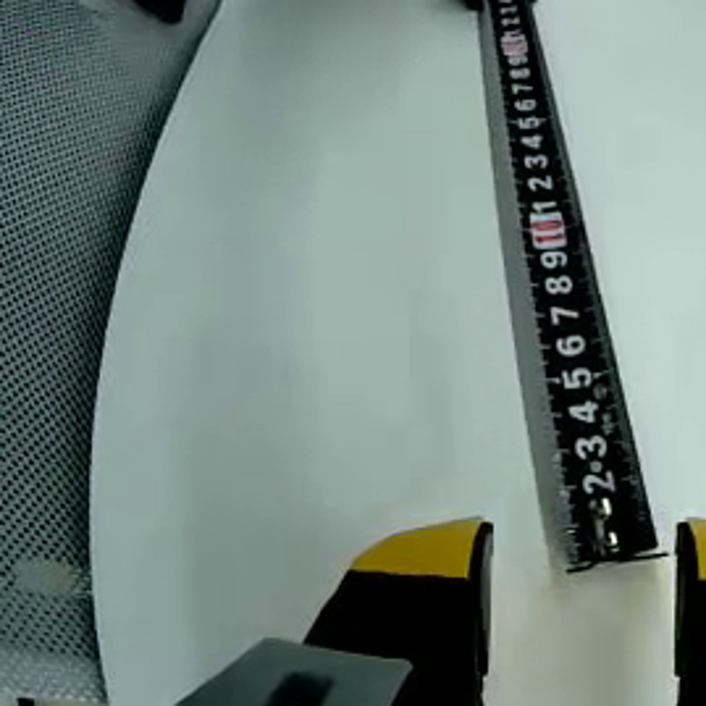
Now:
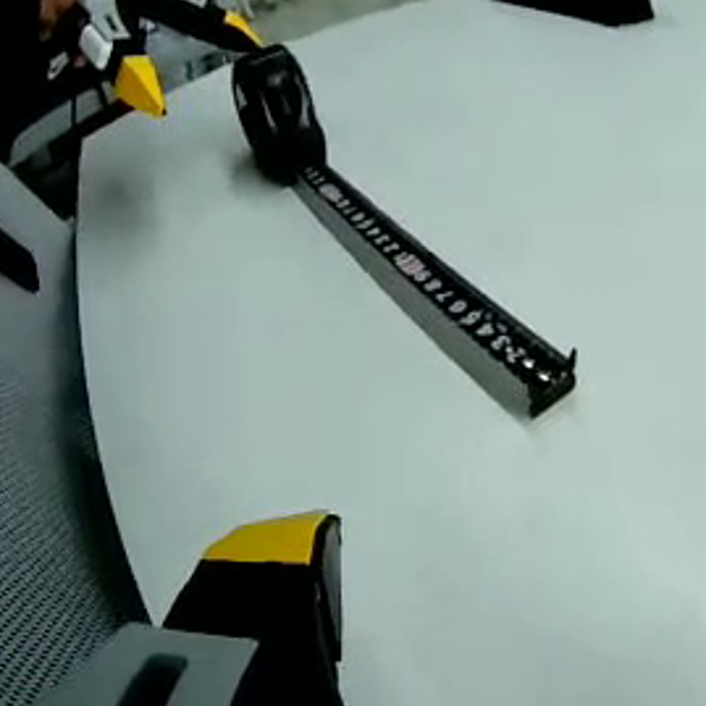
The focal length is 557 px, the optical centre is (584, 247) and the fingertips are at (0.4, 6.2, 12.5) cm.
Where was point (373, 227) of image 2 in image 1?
[537, 128]
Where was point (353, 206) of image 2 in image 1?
[529, 82]
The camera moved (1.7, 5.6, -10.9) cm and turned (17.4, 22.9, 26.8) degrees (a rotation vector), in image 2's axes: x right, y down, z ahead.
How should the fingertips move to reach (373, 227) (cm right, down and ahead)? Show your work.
Same point in image 1: (537, 128)
Lens distortion: small
Corrected for the turn = (537, 128) rotated by (-17.4, -22.9, -26.8) degrees = (285, 386)
Disparity in y = 386 - 227 = 159 px
Pixels from centre = 386 - 247 = 139 px
Depth = (focal length * move down - pixels from centre * move ahead) / disparity = (557 * 5.6 - 139 * (-10.9)) / 159 = (3119.2 - (-1515.1)) / 159 = 4634.3 / 159 = 29.1 cm
Right of the camera ~ -11.6 cm
Down from the camera ~ -1.1 cm
From the fingertips = (right, down, depth) - fingertips = (-11.6, -1.1, 29.1) - (0.4, 6.2, 12.5) = (-12.0, -7.3, 16.6) cm
If I closed now, would that point be between the fingertips? no
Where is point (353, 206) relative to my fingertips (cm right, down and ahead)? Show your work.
Same point in image 1: (529, 82)
Lens distortion: significant, but it mostly cancels in the depth
Corrected for the turn = (529, 82) rotated by (-17.4, -22.9, -26.8) degrees = (255, 344)
Disparity in y = 344 - 206 = 138 px
Pixels from centre = 344 - 247 = 97 px
Depth = (focal length * move down - pixels from centre * move ahead) / disparity = (557 * 5.6 - 97 * (-10.9)) / 138 = (3119.2 - (-1057.3)) / 138 = 4176.5 / 138 = 30.3 cm
Right of the camera ~ -13.4 cm
Down from the camera ~ -2.4 cm
From the fingertips = (right, down, depth) - fingertips = (-13.4, -2.4, 30.3) - (0.4, 6.2, 12.5) = (-13.8, -8.6, 17.8) cm
If I closed now, would that point be between the fingertips? no
